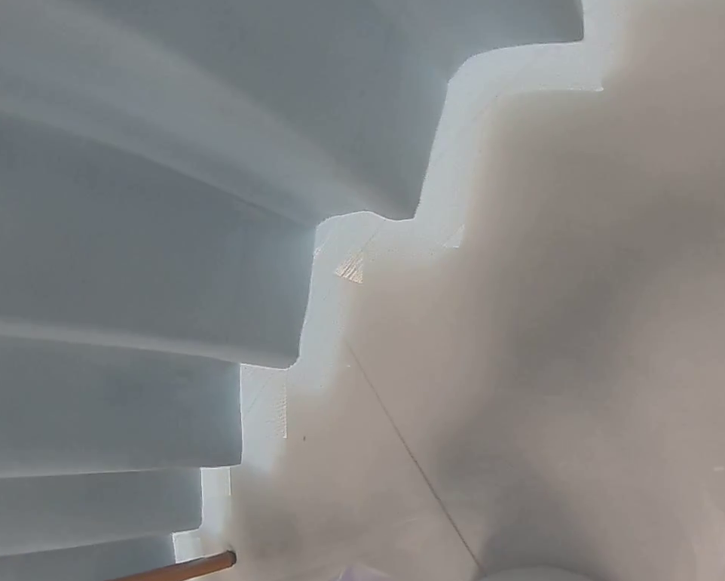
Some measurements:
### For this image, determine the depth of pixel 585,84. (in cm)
about 30.8 cm

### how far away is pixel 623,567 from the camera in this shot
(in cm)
about 17.7 cm

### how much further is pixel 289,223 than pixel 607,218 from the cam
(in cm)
about 16.0 cm

